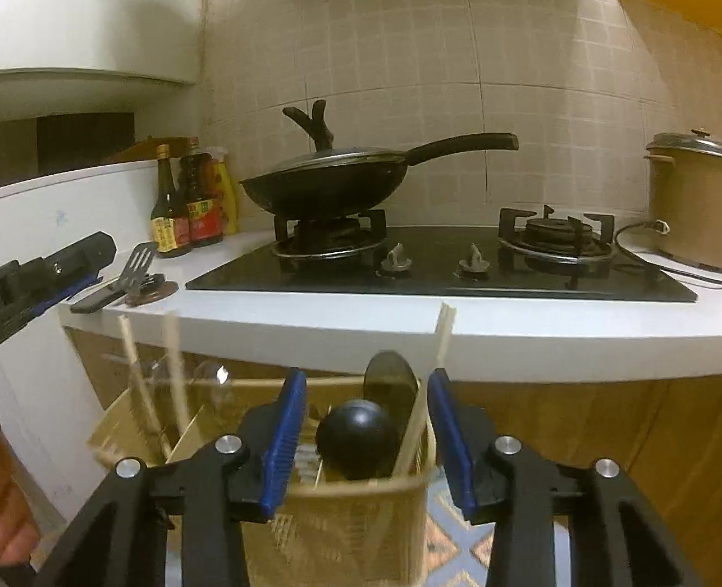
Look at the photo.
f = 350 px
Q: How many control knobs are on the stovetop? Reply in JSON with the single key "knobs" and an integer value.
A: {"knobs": 2}
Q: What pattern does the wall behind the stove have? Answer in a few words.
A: A grid of square tiles
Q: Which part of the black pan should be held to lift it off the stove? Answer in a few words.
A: Its long black handle
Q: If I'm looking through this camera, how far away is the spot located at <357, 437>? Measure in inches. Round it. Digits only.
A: 6
